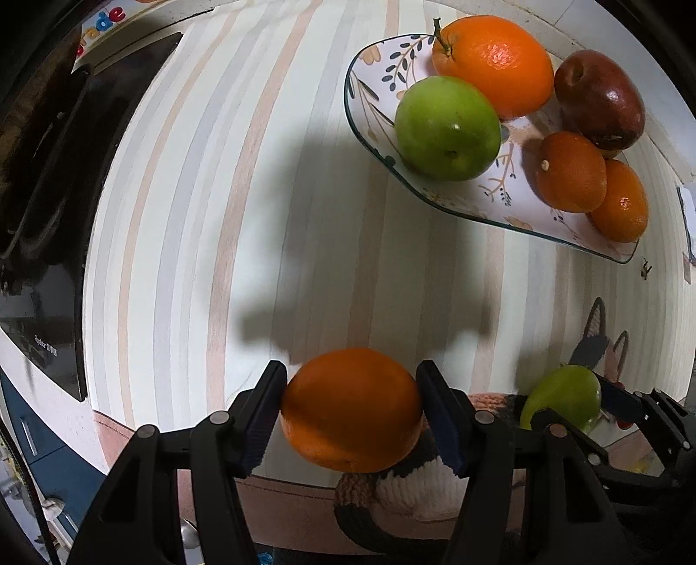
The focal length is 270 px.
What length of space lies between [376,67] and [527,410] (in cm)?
23.7

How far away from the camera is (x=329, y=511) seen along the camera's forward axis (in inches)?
5.60

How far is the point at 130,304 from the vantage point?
141 mm

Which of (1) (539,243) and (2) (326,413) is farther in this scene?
(1) (539,243)

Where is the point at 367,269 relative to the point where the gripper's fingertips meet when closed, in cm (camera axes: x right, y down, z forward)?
(1.0, -4.9, 1.4)

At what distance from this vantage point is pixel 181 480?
14.1 centimetres

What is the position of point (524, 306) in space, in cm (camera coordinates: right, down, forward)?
(11.3, 0.8, 14.7)

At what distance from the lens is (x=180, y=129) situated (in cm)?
14.3

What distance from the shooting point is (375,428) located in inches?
3.63

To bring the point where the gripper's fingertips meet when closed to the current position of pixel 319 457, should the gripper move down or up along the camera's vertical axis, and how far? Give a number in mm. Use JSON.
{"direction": "down", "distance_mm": 32}

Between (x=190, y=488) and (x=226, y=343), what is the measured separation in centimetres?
13.6

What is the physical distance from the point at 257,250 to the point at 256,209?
25 millimetres

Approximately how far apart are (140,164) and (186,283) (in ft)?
0.375

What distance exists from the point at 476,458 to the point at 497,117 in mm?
146

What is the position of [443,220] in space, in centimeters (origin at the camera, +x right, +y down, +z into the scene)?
(5.5, -4.4, 14.6)

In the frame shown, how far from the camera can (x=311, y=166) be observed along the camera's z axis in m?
0.145

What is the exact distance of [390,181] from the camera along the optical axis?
0.146 metres

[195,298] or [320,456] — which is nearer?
[320,456]

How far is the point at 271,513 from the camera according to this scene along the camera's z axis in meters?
0.141

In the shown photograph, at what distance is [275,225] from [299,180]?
0.030 metres

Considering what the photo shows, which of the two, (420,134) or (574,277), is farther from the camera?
(574,277)

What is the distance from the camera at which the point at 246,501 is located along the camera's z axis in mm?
141

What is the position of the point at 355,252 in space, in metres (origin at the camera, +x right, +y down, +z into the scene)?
(0.003, -0.023, 0.145)

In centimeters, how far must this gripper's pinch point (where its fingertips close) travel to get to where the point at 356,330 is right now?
2.1

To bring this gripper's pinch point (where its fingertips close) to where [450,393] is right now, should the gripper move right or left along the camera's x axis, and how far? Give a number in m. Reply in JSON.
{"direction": "right", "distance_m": 0.038}
